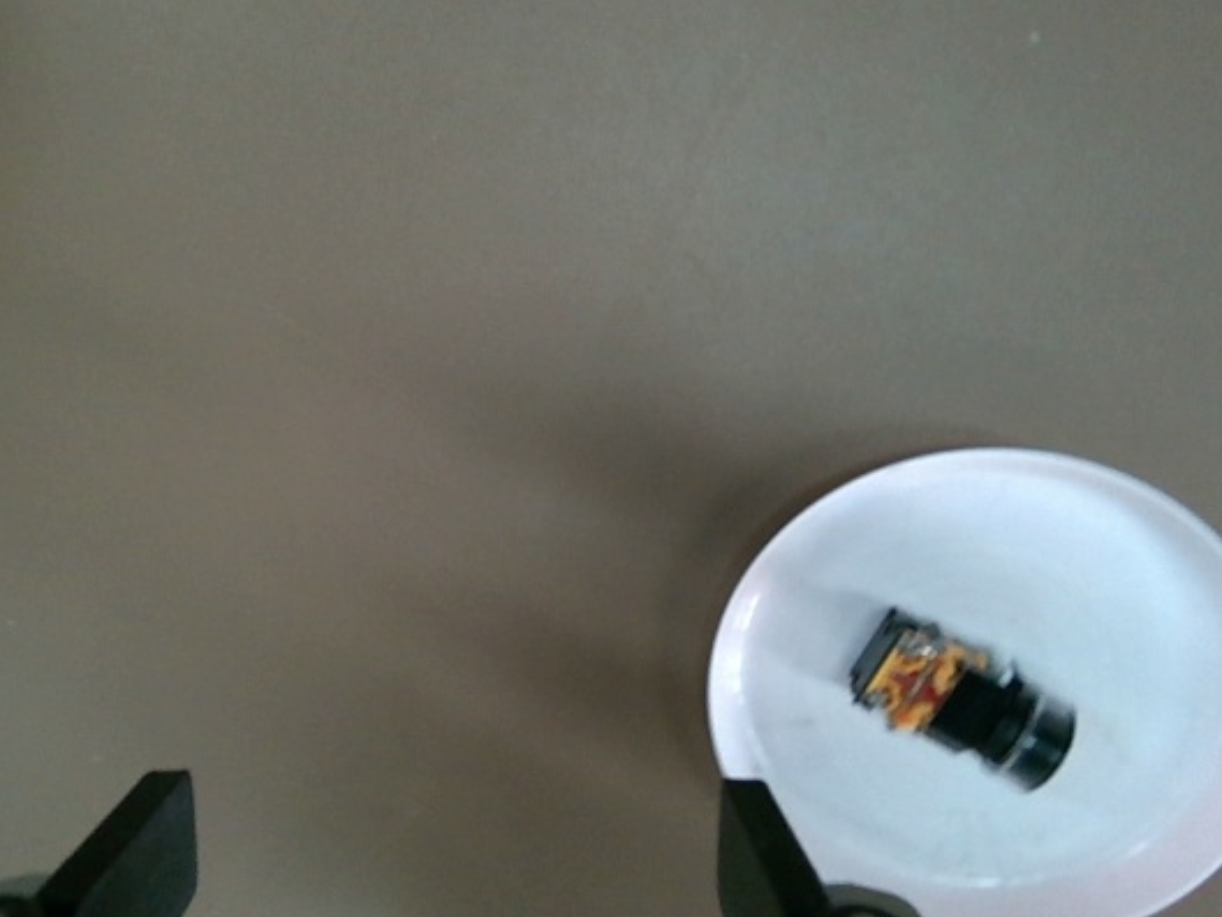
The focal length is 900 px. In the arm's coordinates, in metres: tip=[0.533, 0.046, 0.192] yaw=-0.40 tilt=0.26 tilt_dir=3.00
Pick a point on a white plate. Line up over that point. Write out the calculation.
White plate: pixel (1040, 556)
Where the gripper would land: (617, 538)
Error right in the image ~ 0.149 m
Error up in the image ~ 0.003 m
Image right, in the arm's axes = (cos(yaw), sin(yaw)) = (cos(-0.40), sin(-0.40)) = (0.921, -0.389)
Image up, in the arm's axes = (-sin(yaw), cos(yaw)) = (0.389, 0.921)
Move = error right * image right + error up * image up = 0.149 * (0.921, -0.389) + 0.003 * (0.389, 0.921) = (0.138, -0.055) m
Goal = tip + move = (0.533, 0.046) + (0.138, -0.055) = (0.671, -0.009) m
Distance to move = sqrt(0.138**2 + (-0.055)**2) = 0.149 m
Lined up already (within 0.02 m)? 0.149 >= 0.02, so no
